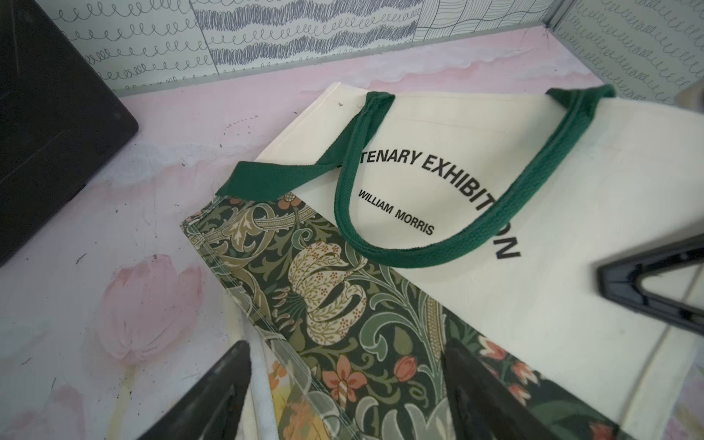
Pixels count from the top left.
(1) Tell me how much farther the gripper must advance to line up with the green strap at (257, 180). In cm, please. Format: JSON
Solution: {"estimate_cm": 22.0}
(2) Forward gap along the gripper's axis between gripper tips and the bag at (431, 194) (cm)? Format: JSON
Solution: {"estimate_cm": 15.5}
(3) Do we move right or left to line up with the bag? Format: JSON
Solution: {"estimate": "right"}
